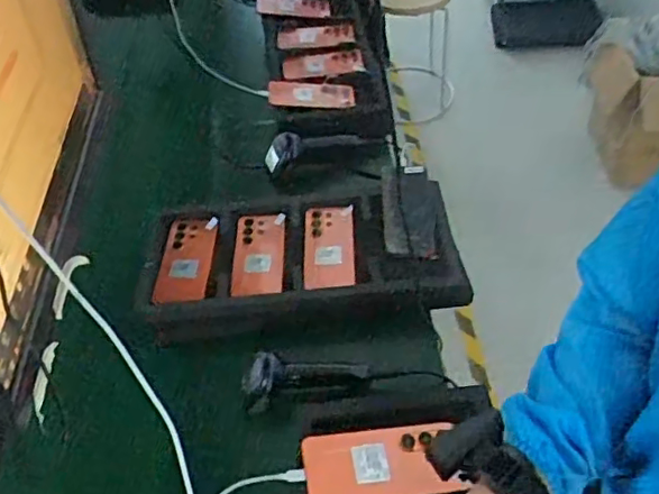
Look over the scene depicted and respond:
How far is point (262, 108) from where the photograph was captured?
48.26 inches

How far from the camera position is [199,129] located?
1.16 metres

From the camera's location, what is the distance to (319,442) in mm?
680

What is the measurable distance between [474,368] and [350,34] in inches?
34.58

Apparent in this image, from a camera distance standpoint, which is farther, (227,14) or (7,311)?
(227,14)

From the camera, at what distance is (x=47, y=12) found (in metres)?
0.52

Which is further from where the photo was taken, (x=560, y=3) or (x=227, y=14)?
(x=560, y=3)

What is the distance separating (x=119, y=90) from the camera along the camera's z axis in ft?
3.49

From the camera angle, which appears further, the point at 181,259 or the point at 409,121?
the point at 409,121

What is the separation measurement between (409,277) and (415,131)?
4.027ft

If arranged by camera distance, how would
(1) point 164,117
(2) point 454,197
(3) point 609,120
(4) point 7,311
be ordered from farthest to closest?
(2) point 454,197 > (3) point 609,120 > (1) point 164,117 > (4) point 7,311

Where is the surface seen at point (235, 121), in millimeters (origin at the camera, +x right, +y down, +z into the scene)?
(-171, -227, 1171)

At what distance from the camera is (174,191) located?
1.08 meters

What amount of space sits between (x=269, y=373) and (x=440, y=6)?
1244mm

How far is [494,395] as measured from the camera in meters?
1.65

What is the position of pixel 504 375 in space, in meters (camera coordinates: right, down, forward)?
(0.447, 0.328, 1.645)

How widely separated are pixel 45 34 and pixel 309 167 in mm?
688

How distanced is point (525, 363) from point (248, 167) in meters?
0.92

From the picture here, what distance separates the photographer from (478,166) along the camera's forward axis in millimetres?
2080

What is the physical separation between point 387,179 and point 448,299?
219mm

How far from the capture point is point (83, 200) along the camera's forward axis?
982 mm

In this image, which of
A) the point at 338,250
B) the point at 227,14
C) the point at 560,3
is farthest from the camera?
the point at 560,3

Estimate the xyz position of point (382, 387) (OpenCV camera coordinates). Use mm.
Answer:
(72, 193, 883)
